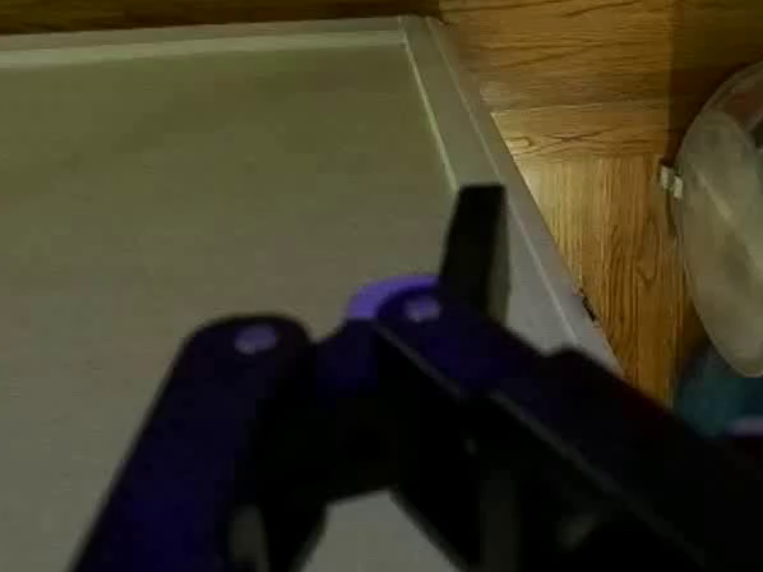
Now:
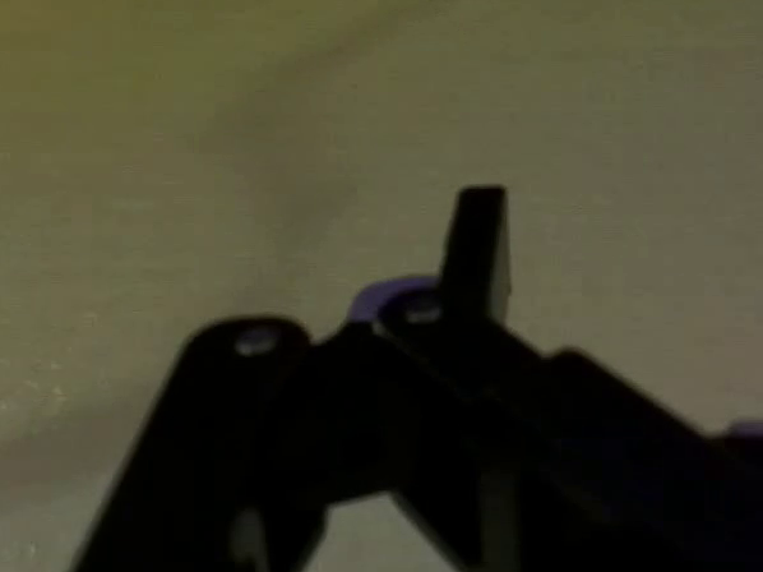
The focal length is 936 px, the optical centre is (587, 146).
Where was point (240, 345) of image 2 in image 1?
on the gripper
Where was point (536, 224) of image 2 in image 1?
out of view
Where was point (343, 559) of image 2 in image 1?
out of view
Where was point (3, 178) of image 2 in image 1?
out of view
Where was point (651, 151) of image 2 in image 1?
[140, 390]
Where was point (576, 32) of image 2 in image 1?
[115, 254]
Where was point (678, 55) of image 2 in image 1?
[205, 287]
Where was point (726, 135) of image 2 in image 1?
hidden
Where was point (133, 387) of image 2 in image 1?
out of view
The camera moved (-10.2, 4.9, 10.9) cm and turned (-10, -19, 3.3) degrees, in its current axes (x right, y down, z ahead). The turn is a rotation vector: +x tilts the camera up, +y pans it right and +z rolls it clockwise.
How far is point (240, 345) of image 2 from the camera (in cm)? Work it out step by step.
In image 1: it moves with the camera, so can't triangulate
Depth by eye ≈ 10.5 cm
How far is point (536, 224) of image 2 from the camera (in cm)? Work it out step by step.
In image 1: out of view, so can't triangulate
Depth by eye ≈ 51.0 cm
